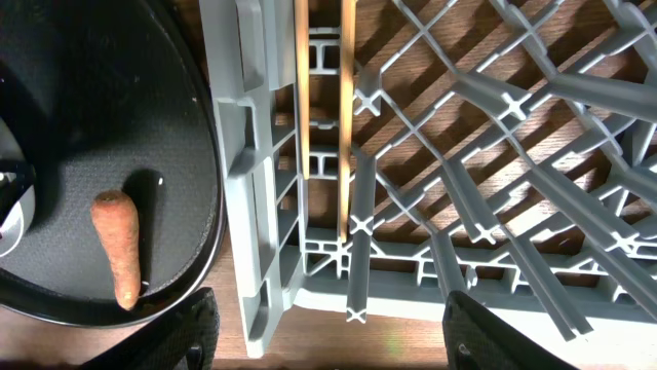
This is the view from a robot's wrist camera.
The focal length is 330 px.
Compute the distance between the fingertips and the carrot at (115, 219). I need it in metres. It measures 0.225 m.
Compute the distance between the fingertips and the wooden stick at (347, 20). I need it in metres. It measures 0.152 m.
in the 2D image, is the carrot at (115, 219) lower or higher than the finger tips The carrot at (115, 219) is higher in the 2D image.
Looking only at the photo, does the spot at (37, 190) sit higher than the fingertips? Yes.
